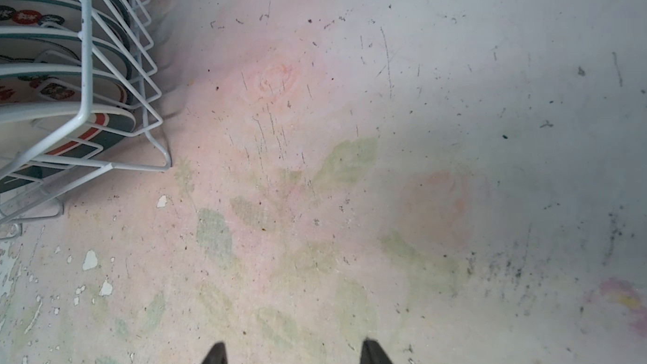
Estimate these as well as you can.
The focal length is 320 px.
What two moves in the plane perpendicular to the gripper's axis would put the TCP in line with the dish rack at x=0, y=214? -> It's 32.1cm to the left and 10.5cm down in the gripper's frame.
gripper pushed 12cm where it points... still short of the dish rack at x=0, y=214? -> yes
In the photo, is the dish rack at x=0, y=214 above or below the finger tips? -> The dish rack at x=0, y=214 appears above the finger tips in the photo.
